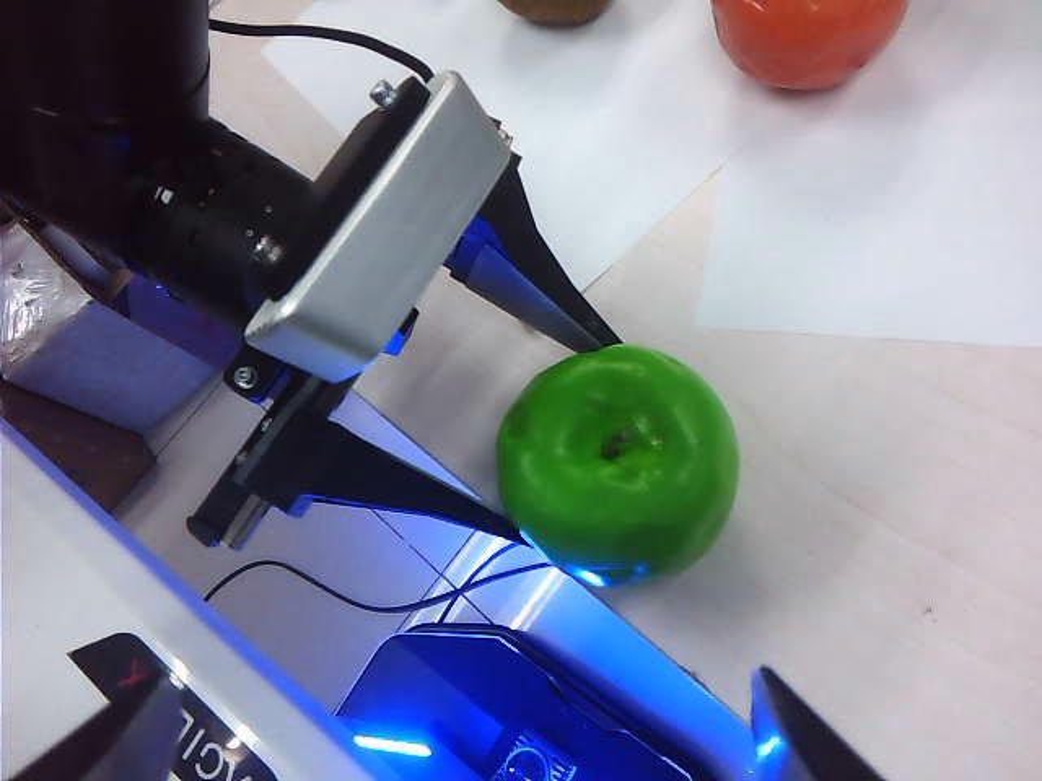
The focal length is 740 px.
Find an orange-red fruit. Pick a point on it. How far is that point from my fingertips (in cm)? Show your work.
Where the fingertips would meet: pixel (461, 676), depth ~ 9.6 cm
Orange-red fruit: pixel (806, 36), depth ~ 28.6 cm
Ahead = object depth - fingertip depth = 28.6 - 9.6 = 19.0 cm
Right of the fingertips ~ 11.5 cm
Down from the fingertips ~ -17.2 cm
Distance = sqrt(ahead**2 + right**2 + down**2) = sqrt(19.0**2 + 11.5**2 + (-17.2)**2) = 28.1 cm
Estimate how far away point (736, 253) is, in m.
0.310
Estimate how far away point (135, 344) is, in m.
1.222
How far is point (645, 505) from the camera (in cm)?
21.6
